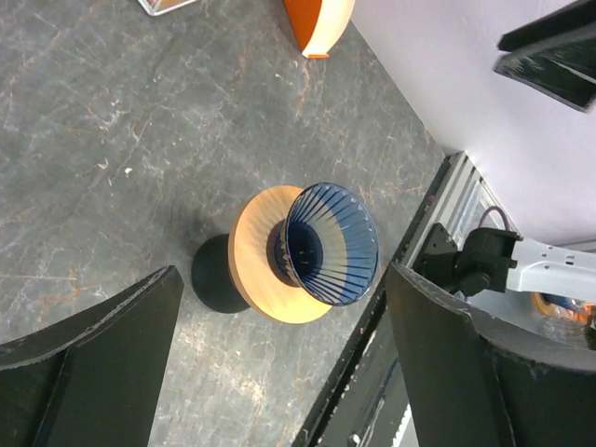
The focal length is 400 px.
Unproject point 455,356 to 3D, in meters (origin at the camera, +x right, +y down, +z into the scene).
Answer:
(0.035, 0.030, 0.090)

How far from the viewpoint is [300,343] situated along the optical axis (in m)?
0.507

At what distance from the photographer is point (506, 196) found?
0.869 meters

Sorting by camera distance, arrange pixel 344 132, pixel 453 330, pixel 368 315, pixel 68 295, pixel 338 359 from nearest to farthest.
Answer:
pixel 453 330 → pixel 68 295 → pixel 338 359 → pixel 368 315 → pixel 344 132

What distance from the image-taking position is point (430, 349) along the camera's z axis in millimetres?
105

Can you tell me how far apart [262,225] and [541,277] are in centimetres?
40.7

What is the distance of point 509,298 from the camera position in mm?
818

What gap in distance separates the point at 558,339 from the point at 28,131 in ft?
3.171

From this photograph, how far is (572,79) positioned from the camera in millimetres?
327

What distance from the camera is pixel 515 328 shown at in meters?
0.091

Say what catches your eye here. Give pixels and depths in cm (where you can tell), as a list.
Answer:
- dripper (333, 244): 36.4 cm
- tan ring (254, 265)

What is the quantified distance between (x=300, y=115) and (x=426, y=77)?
0.327 metres

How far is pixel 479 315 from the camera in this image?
9.8 cm

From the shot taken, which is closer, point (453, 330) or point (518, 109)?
point (453, 330)

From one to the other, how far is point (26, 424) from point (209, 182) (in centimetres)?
42.9

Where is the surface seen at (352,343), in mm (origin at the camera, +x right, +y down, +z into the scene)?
(75, 167, 562)

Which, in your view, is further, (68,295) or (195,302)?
(195,302)

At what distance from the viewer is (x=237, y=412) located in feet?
1.439
